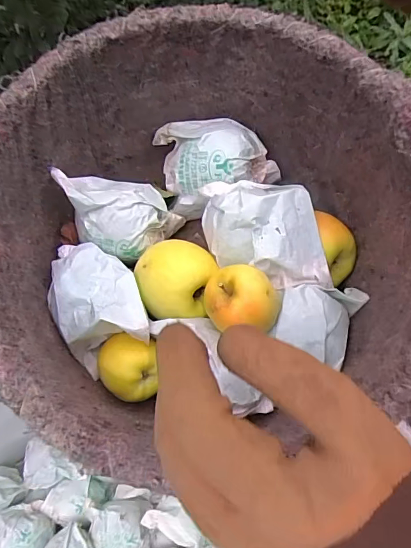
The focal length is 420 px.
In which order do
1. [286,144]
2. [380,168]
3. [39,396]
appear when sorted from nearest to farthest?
[39,396]
[380,168]
[286,144]

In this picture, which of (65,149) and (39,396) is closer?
(39,396)

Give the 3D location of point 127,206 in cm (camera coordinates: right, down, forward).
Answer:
(-7.8, -6.7, 41.7)

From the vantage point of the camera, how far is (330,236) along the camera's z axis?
0.422m

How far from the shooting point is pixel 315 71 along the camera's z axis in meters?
0.388

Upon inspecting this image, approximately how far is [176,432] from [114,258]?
28.1 cm

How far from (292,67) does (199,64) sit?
0.094m

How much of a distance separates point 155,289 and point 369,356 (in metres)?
0.195

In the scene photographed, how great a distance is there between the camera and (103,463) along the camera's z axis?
24.5cm

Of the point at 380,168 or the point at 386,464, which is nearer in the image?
the point at 386,464

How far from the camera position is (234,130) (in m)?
0.448

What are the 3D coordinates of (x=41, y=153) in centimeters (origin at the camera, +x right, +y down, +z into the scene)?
(-15.4, -11.4, 39.5)

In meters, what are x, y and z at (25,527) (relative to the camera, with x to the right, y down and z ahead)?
(-0.302, 0.424, 0.702)

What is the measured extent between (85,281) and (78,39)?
215mm

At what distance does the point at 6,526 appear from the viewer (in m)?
0.693

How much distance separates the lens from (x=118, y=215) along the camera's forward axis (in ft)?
1.371

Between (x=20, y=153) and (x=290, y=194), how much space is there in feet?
0.811

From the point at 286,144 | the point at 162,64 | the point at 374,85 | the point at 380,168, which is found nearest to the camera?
the point at 374,85

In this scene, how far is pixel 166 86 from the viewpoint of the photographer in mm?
445

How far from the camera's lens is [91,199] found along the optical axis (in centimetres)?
41.4

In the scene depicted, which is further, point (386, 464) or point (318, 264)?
point (318, 264)

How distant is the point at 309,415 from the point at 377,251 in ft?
0.915

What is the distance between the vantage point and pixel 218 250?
1.334 feet
